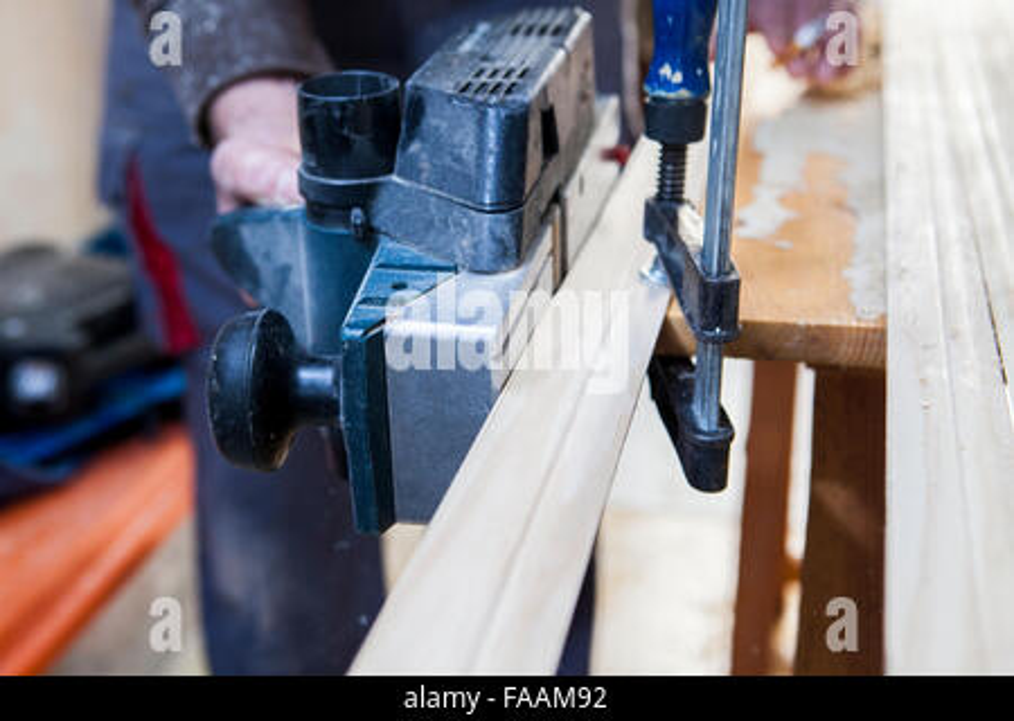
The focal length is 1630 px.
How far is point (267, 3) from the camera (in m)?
0.77
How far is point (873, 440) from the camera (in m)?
0.71
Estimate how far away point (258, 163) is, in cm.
68.0
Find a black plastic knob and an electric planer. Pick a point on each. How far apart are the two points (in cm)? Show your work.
Black plastic knob: at (267, 390), depth ~ 55.9 cm
Electric planer: at (411, 255), depth ~ 58.4 cm
Difference across the image ~ 6.8 cm
Depth difference = 58.4 - 55.9 = 2.5 cm
Distance = sqrt(difference across the image**2 + depth difference**2) = sqrt(6.8**2 + 2.5**2) = 7.2 cm
